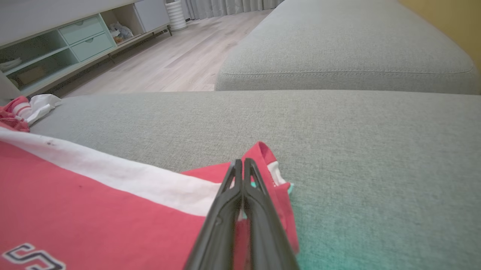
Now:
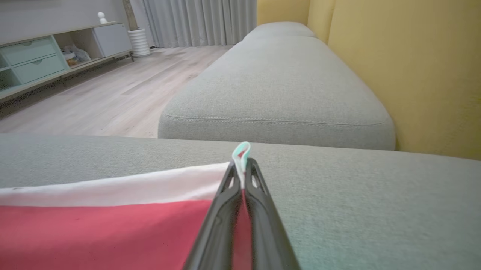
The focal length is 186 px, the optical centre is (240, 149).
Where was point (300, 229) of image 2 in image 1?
[406, 148]
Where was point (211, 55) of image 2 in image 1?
[248, 22]
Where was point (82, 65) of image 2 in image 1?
[126, 42]
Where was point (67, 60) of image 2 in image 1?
[114, 37]
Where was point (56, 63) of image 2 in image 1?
[105, 41]
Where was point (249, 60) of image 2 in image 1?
[303, 14]
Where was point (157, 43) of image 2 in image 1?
[192, 14]
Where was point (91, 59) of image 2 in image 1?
[134, 35]
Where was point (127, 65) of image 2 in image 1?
[166, 39]
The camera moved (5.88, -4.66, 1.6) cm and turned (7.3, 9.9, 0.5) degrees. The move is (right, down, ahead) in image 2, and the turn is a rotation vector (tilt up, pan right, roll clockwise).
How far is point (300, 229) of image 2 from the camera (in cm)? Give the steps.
In image 1: (406, 148)
Lens distortion: small
With the camera's turn undone = (406, 148) rotated by (-7.3, -9.9, -0.5) degrees = (356, 169)
Disparity in y = 169 - 229 = -60 px
Pixels from centre = 169 - 149 = 20 px
Depth = (focal length * move down - pixels from centre * move ahead) / disparity = (186 * (-4.66) - 20 * 1.6) / (-60) = (-866.76 - 32) / (-60) = -898.76 / (-60) = 15.0 cm
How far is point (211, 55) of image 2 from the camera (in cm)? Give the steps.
In image 1: (248, 22)
Lens distortion: small
With the camera's turn undone = (248, 22) rotated by (-7.3, -9.9, -0.5) degrees = (215, 53)
Disparity in x = 215 - 211 = 4 px, too small to triangulate
Estimated depth ≈ 250.3 cm
